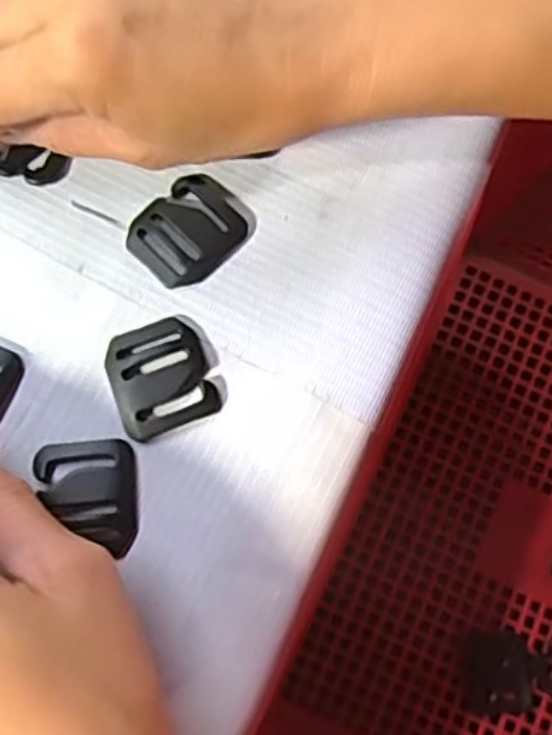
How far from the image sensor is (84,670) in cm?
20.6

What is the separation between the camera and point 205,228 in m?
0.274

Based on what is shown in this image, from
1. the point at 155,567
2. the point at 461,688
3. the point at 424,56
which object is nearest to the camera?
the point at 424,56

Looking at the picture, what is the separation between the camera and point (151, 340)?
10.55 inches

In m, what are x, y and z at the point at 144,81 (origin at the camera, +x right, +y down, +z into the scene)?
(-0.034, -0.074, 0.208)

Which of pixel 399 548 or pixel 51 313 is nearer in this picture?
pixel 51 313

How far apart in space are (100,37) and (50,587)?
0.140 meters

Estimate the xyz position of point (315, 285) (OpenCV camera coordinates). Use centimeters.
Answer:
(1.3, -2.8, 27.4)

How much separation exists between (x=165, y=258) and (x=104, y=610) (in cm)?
11.4

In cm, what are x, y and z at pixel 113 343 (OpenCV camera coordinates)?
(-5.3, -0.8, 26.8)

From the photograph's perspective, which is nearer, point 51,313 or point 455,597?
point 51,313

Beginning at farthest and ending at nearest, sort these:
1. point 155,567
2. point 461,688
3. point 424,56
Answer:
point 461,688, point 155,567, point 424,56

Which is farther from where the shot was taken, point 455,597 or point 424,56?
point 455,597

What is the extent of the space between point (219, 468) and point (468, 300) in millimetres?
211

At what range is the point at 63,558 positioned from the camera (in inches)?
8.69

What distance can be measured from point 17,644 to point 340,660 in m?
0.224

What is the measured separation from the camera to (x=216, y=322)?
0.891ft

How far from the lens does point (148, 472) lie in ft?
0.856

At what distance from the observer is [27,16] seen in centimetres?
21.6

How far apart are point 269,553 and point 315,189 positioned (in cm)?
12.0

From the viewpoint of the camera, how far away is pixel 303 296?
0.273 metres

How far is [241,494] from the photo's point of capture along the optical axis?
260mm
